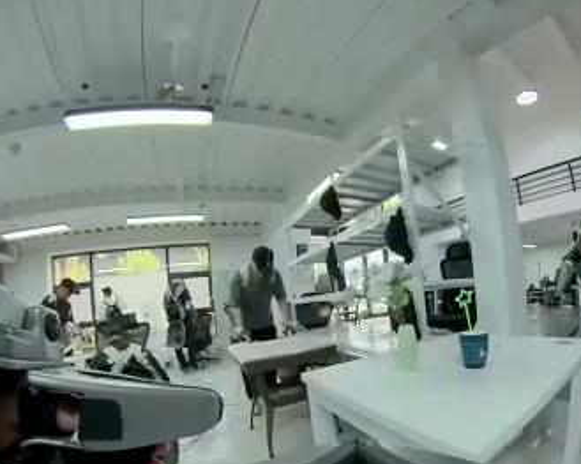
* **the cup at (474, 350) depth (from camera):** 56cm
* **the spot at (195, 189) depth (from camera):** 499cm
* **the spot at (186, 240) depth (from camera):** 613cm
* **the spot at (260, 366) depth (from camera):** 179cm
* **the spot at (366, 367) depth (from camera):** 80cm
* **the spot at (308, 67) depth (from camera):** 257cm
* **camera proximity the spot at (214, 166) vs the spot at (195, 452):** the spot at (195, 452)
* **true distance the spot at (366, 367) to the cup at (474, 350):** 38cm
